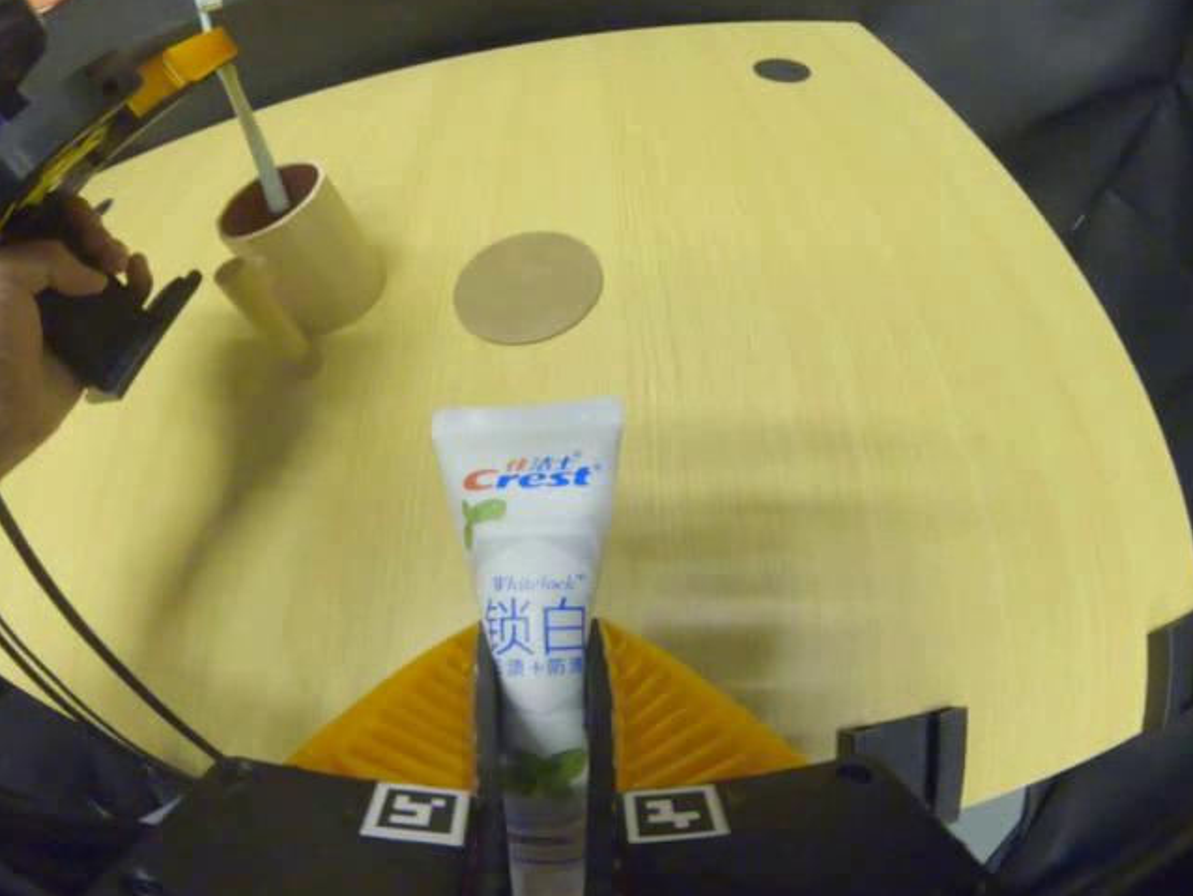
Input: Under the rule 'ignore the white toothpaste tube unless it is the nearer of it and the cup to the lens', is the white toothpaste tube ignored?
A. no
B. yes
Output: A
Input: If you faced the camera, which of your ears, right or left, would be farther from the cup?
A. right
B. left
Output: B
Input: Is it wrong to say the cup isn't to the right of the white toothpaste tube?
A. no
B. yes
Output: A
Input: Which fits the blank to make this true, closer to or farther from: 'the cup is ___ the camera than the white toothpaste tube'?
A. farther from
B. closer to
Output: A
